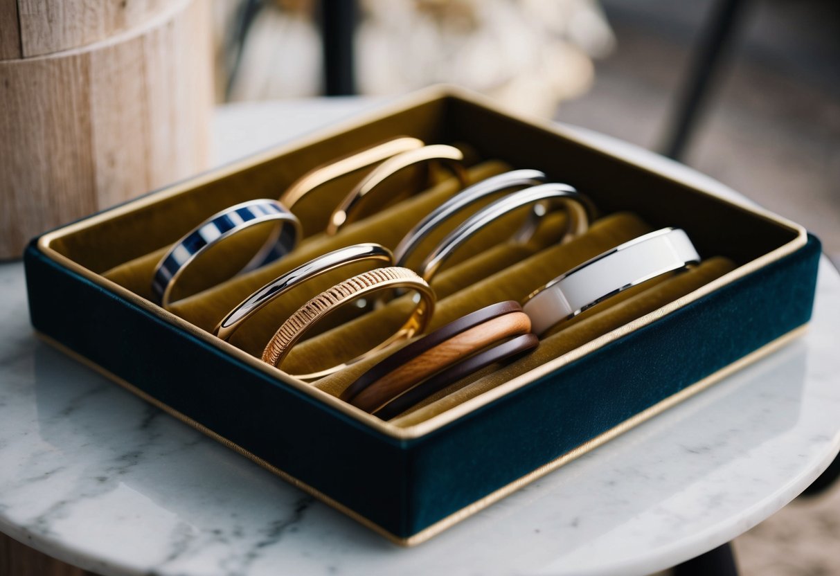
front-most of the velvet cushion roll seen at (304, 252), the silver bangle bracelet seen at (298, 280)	the silver bangle bracelet
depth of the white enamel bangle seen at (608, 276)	23.1 inches
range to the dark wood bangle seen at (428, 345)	21.4 inches
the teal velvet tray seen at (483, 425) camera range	20.7 inches
